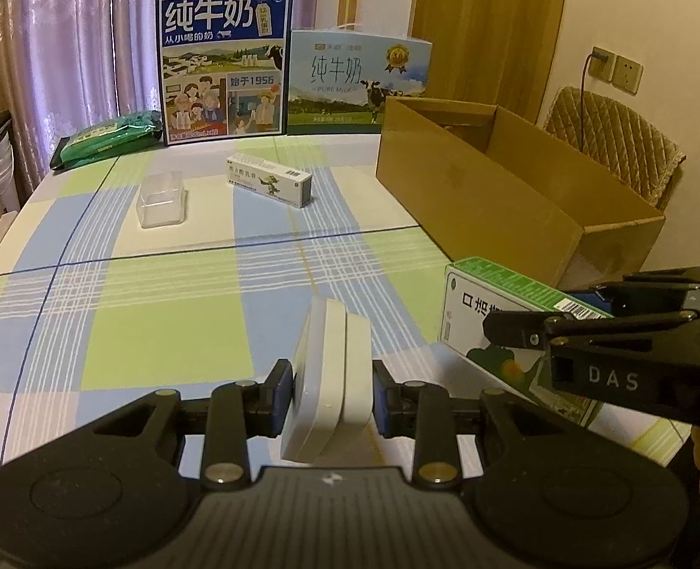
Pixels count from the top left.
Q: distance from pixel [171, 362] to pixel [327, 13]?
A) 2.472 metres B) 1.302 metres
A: B
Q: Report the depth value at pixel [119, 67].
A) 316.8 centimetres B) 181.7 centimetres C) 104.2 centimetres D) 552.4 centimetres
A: C
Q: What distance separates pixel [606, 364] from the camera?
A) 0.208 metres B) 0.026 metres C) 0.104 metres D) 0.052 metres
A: C
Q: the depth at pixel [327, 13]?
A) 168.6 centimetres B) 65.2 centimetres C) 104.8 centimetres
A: C
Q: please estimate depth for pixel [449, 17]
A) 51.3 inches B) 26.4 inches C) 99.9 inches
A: B
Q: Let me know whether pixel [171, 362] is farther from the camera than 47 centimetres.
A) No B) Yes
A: A
